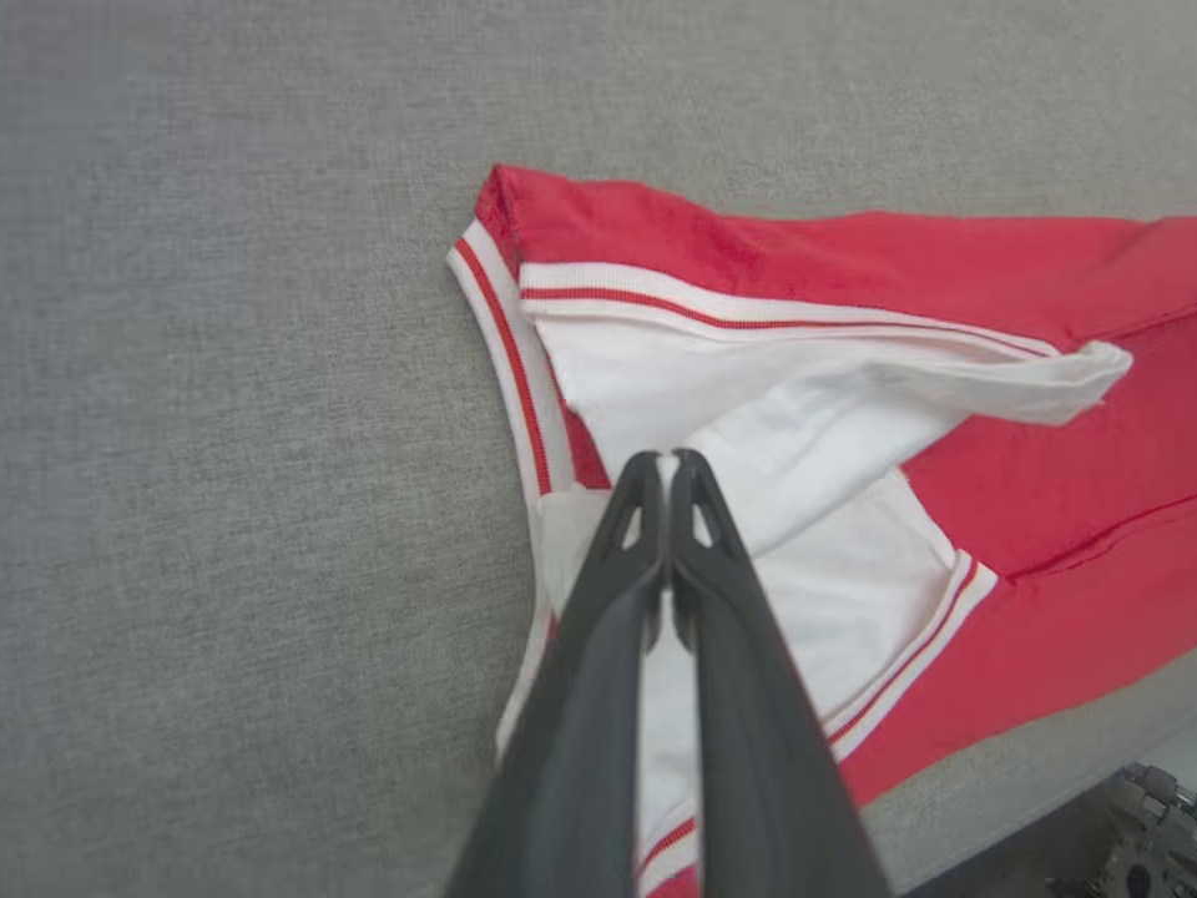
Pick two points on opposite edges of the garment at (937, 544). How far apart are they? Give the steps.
Actual size ≈ 19.6 cm
Endpoints: (930, 762), (948, 218)
Size in the image = sqrt((948 - 930)^2 + (762 - 218)^2) = 544 px
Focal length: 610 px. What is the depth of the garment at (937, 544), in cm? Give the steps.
Depth = focal length * actual size / size in the image = 610 * 19.6 / 544 = 22.0 cm
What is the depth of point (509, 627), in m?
0.167
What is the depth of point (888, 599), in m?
0.190
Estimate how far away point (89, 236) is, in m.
0.159
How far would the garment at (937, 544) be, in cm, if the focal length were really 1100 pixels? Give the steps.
Depth = focal length * actual size / size in the image = 1100 * 19.6 / 544 = 39.6 cm
